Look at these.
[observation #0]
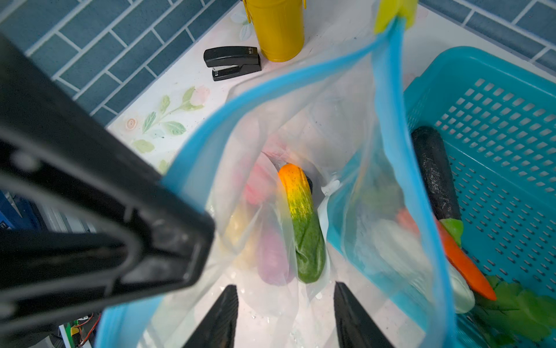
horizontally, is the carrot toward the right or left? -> right
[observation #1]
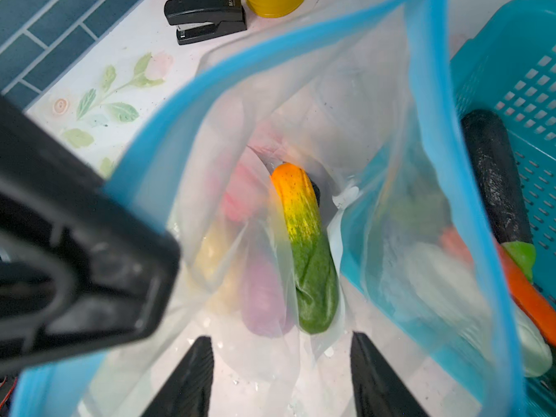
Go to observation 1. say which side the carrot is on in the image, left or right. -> right
